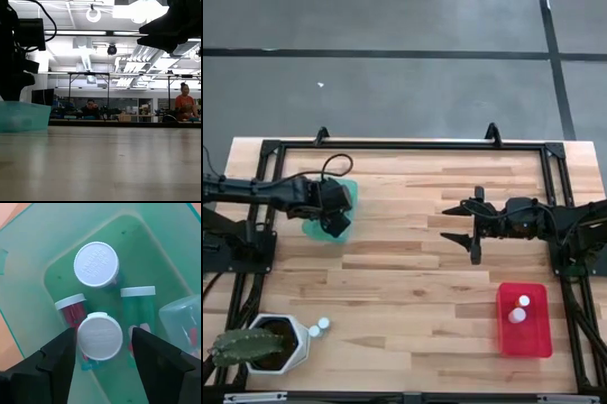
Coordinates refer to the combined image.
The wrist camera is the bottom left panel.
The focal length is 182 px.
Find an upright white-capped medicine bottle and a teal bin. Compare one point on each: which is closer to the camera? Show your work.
Upright white-capped medicine bottle: at (100, 337), depth ≈ 11.1 cm
Teal bin: at (6, 286), depth ≈ 20.3 cm
Comparison: 11.1 < 20.3
Closer to the camera: upright white-capped medicine bottle
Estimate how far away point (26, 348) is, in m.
0.197
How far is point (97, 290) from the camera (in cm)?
17.5
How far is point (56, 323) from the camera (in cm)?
18.8
